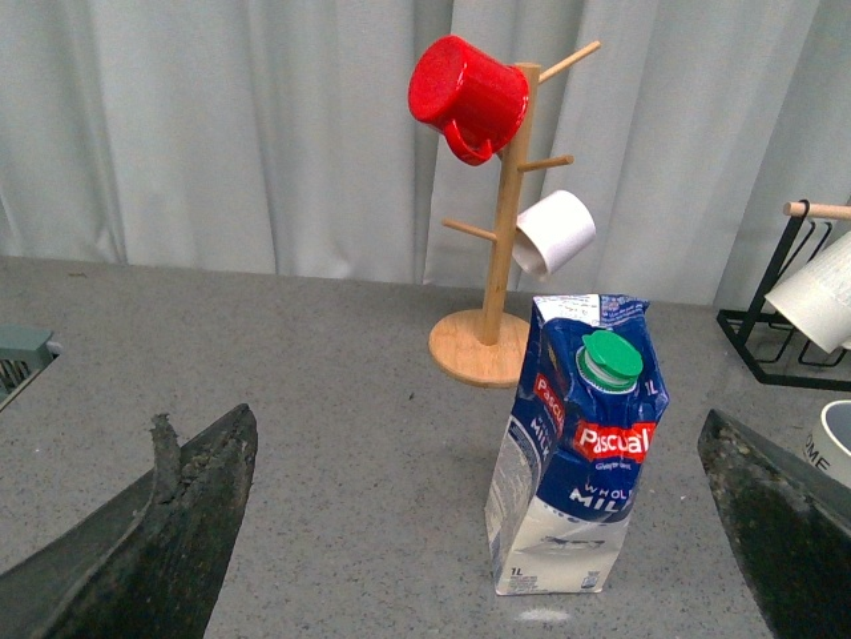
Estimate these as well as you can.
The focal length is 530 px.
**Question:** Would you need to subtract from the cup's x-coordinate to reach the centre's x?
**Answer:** Yes.

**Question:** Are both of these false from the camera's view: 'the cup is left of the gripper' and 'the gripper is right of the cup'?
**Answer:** Yes.

